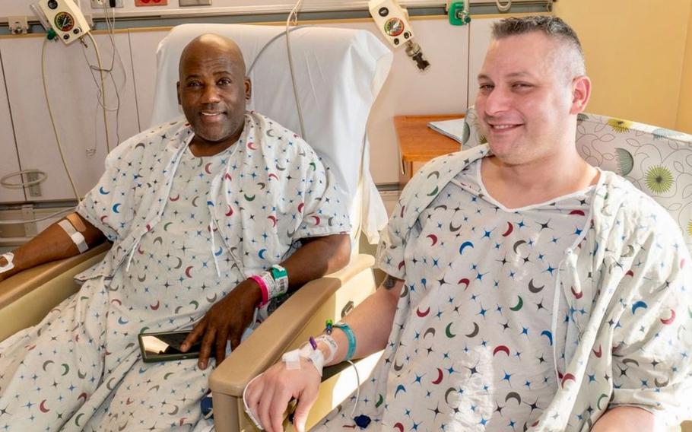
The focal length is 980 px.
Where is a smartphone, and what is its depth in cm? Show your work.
Location: (166, 346)
Edges: (139, 346), (201, 347)
Span in pixels = sqrt((201 - 139)**2 + (347 - 346)**2) = 62 px
True span ~ 13.0 cm
Depth = focal length * true span / span in pixels = 980 * 13.0 / 62 = 205.5 cm
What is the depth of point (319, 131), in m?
2.472
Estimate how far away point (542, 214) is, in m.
1.766
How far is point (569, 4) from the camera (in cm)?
309.5
